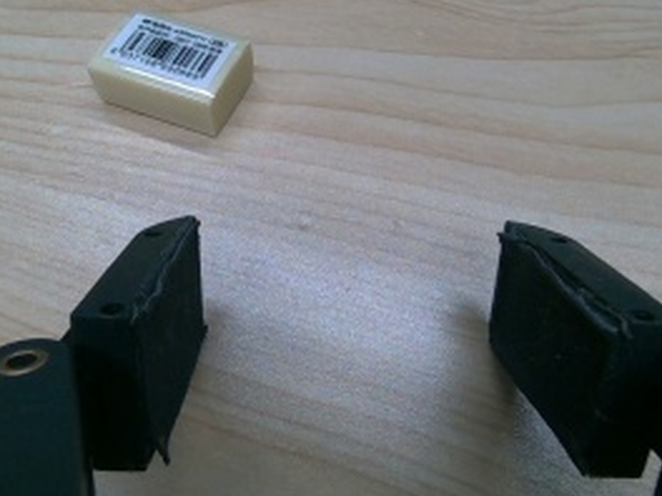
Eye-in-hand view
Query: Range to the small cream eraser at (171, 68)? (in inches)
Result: The depth of the small cream eraser at (171, 68) is 4.8in.
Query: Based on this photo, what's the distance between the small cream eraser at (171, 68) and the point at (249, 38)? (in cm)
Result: The direct distance between the small cream eraser at (171, 68) and the point at (249, 38) works out to 3.3cm.
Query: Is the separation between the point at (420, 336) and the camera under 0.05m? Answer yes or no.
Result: no
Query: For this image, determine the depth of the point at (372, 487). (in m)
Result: The point at (372, 487) appears at a camera distance of 0.095m.
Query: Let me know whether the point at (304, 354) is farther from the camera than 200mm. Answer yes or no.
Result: no
